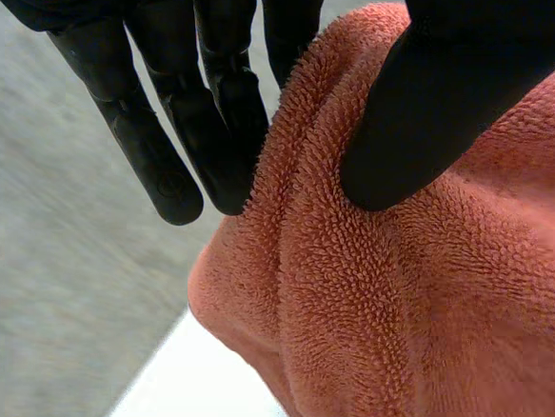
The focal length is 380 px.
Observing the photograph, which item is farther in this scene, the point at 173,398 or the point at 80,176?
the point at 80,176

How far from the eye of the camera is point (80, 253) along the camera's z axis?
0.567 m

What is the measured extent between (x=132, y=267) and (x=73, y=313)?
0.108 meters

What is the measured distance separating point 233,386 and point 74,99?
495 millimetres

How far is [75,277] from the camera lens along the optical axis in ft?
1.835

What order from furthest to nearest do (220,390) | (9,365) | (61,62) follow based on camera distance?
(61,62) > (9,365) > (220,390)

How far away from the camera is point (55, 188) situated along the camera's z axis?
1.835 feet

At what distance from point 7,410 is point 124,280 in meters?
0.220

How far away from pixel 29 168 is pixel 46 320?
0.722 feet

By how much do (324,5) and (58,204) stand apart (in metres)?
0.807

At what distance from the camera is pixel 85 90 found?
60.4 cm

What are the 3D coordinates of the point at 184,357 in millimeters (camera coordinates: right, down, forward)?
(-134, 214, 531)

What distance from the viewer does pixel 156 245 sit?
0.639m

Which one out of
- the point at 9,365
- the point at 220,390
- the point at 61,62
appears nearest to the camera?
the point at 220,390

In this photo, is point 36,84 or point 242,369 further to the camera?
point 36,84

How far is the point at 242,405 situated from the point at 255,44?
0.717 metres

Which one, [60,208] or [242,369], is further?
[60,208]

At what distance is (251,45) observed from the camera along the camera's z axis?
0.818 metres

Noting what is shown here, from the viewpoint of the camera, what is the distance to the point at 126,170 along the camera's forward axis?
625mm

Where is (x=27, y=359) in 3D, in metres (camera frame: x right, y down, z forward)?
(-0.347, 0.209, 0.510)

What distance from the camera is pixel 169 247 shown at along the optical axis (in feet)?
2.144

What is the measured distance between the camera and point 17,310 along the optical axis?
51.1 centimetres

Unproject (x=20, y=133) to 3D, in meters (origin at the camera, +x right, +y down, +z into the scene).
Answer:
(-0.372, -0.108, 0.542)
